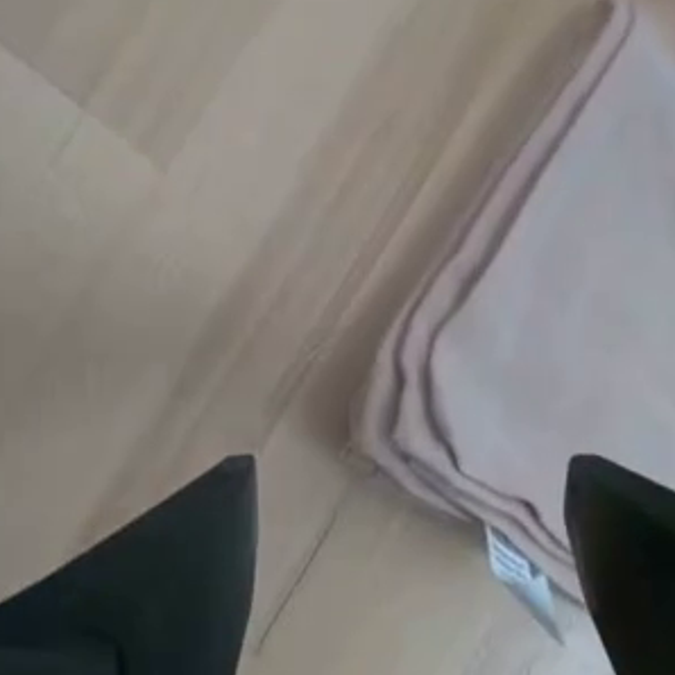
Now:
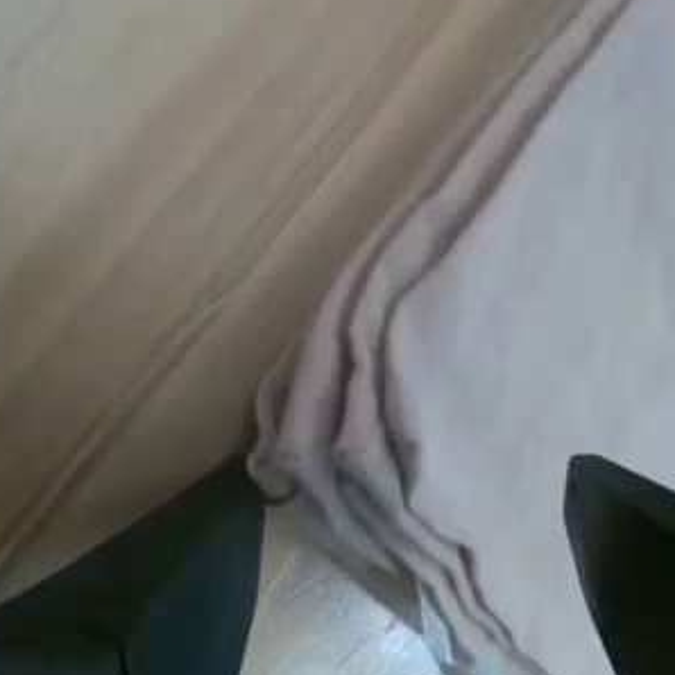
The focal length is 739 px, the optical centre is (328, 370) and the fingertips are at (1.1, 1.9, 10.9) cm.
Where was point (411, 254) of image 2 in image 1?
[443, 299]
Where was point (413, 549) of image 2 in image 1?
[478, 504]
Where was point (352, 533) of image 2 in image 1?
[426, 495]
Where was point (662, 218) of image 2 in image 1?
out of view
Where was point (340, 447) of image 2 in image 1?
[396, 438]
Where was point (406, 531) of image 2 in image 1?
[467, 491]
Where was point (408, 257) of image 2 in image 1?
[441, 302]
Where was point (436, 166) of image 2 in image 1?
[456, 235]
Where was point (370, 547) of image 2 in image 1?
[444, 504]
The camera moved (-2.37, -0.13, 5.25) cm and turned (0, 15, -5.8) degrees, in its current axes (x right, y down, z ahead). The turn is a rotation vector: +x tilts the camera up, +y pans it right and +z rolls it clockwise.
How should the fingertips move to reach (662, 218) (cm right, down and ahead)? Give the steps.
Same point in image 1: out of view, so can't triangulate
Depth ≈ 16.4 cm
Right of the camera = (x − centre x) × depth / focal length = (662 − 328) × 16.4 / 739 = 7.4 cm
Down from the camera = (y − centre y) × depth / focal length = (218 − 370) × 16.4 / 739 = -3.4 cm
Offset = (right, down, depth) − fingertips = (7.4, -3.4, 16.4) − (1.1, 1.9, 10.9) = (6.3, -5.3, 5.5) cm
Between the fingers? no
